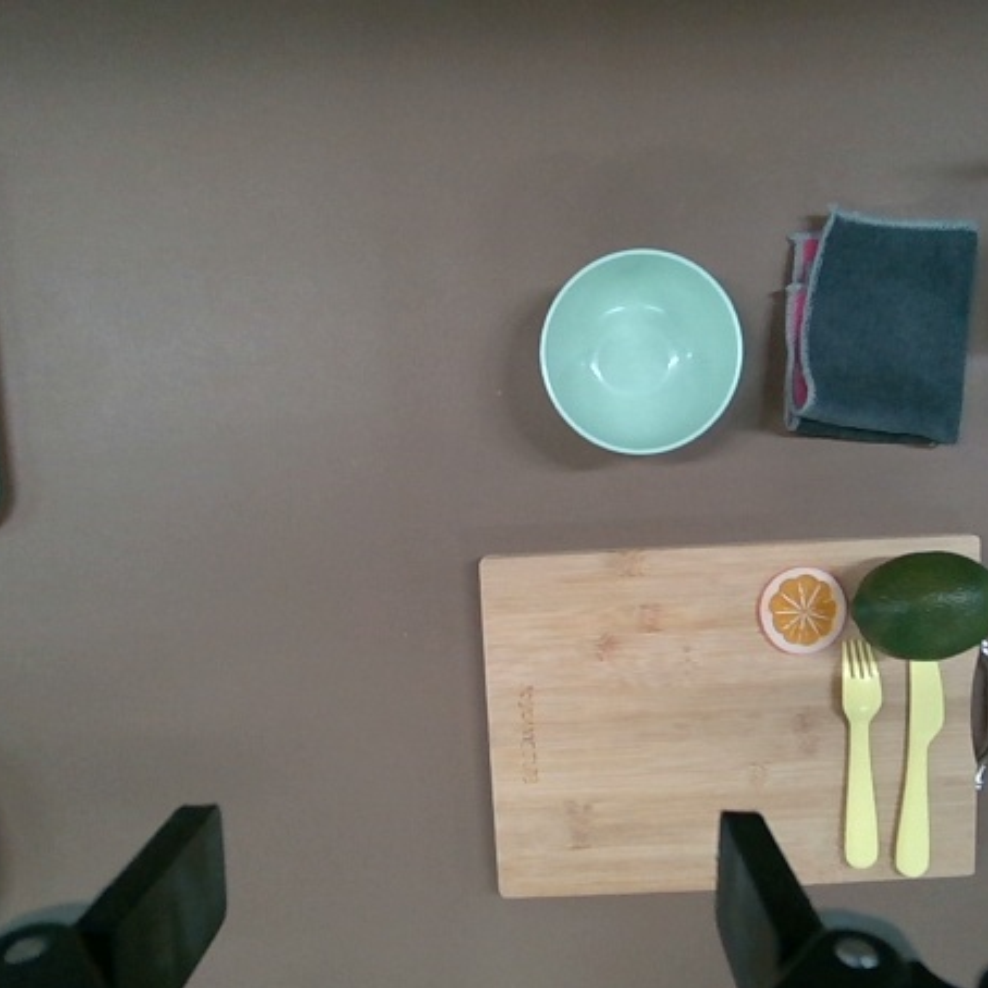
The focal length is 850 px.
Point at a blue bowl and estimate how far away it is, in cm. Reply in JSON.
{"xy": [643, 331], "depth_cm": 53.5}
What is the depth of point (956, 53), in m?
0.530
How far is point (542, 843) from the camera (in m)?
0.576
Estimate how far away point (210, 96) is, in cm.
53.9
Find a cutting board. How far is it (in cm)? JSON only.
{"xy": [647, 712], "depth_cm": 56.5}
